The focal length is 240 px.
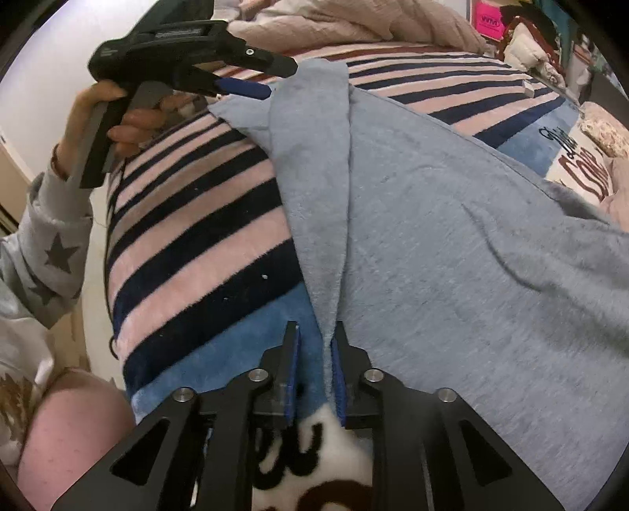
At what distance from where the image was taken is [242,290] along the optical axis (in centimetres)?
14.6

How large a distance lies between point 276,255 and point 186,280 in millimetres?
68

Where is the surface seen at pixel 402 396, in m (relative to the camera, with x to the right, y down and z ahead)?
(0.030, 0.041, 0.065)

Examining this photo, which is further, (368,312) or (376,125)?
(376,125)

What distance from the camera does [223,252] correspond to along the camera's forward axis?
0.532 ft

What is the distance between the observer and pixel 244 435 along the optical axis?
0.051 meters

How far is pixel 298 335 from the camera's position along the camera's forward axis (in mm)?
111

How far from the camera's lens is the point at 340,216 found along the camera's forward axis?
15.8cm

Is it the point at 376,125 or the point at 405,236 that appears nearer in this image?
the point at 405,236

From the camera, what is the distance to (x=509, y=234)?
130 millimetres

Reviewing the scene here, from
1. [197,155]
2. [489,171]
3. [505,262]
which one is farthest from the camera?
[197,155]

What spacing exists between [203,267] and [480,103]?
0.458m

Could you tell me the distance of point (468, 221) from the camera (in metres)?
0.143

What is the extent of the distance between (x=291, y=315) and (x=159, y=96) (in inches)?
8.07

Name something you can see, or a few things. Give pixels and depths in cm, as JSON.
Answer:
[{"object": "pants", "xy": [453, 254], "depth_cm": 13.3}]

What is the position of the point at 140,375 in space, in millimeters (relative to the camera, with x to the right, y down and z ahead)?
(-117, 76, 126)

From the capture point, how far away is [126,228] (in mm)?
200

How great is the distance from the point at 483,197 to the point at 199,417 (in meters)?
0.224
